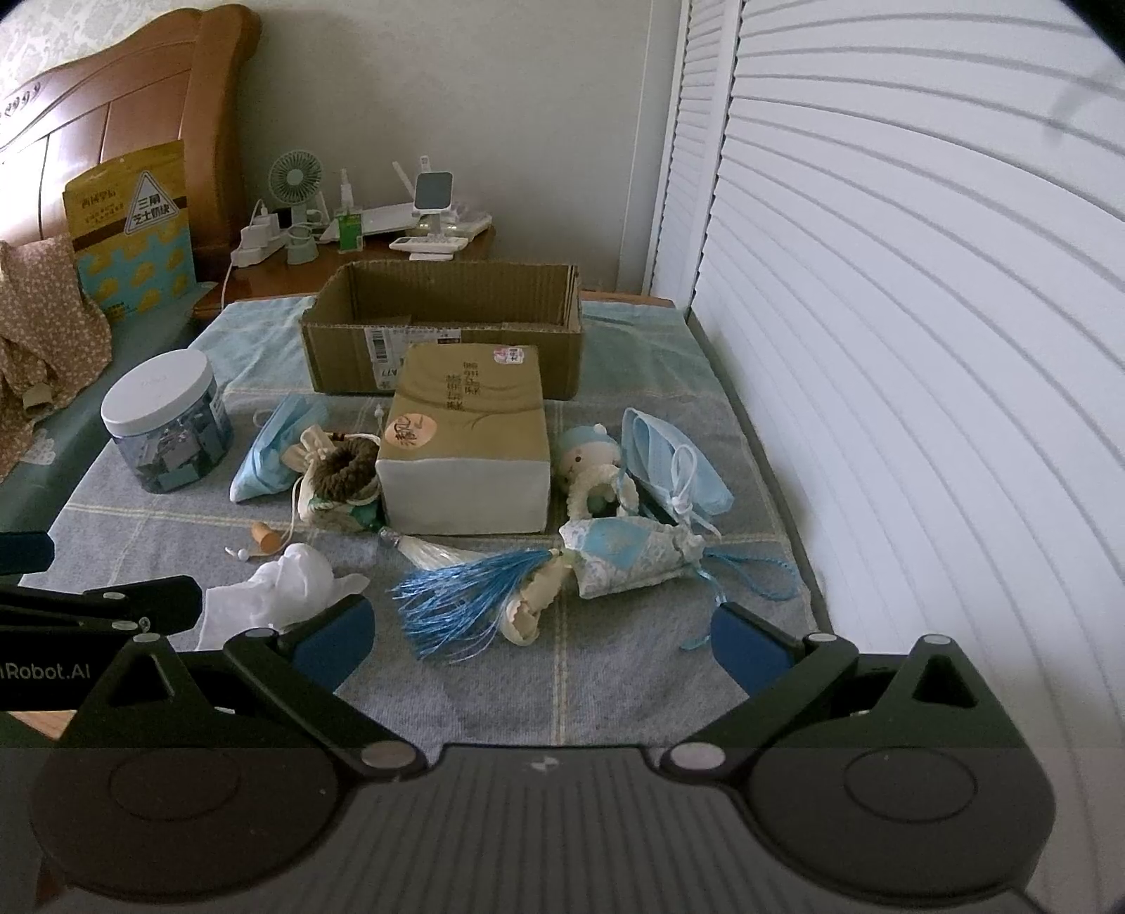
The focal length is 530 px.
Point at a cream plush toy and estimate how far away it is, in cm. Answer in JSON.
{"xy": [591, 477], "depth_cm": 29.9}
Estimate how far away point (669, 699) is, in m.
0.24
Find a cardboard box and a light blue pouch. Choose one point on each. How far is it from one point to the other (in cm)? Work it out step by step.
Cardboard box: pixel (463, 465), depth ~ 27.7 cm
Light blue pouch: pixel (264, 474), depth ~ 30.5 cm
Gap across the image ~ 13.8 cm
Depth gap = 30.5 - 27.7 = 2.8 cm
Straight-line distance = sqrt(gap across the image**2 + depth gap**2) = sqrt(13.8**2 + 2.8**2) = 14.1 cm
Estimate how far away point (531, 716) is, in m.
0.23
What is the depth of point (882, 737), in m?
0.05
